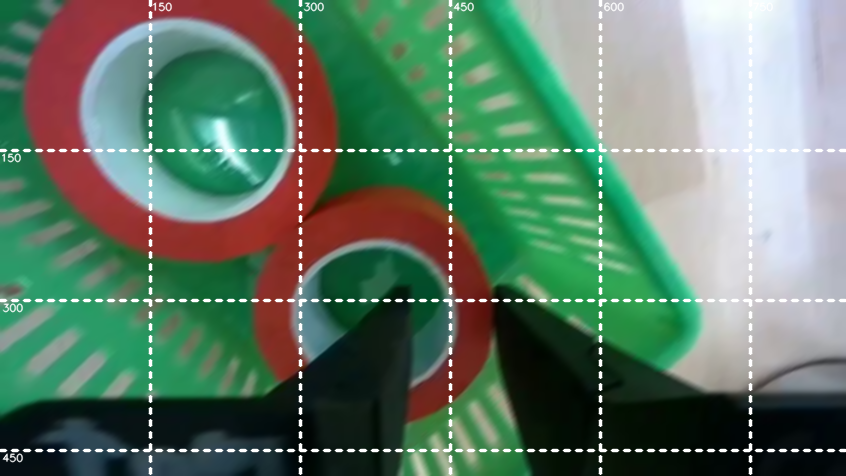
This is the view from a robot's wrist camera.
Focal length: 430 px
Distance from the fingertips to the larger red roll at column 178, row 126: 8.9 cm.
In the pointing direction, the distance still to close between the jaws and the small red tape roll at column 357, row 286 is 2.5 cm.
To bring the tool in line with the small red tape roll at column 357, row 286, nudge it left.
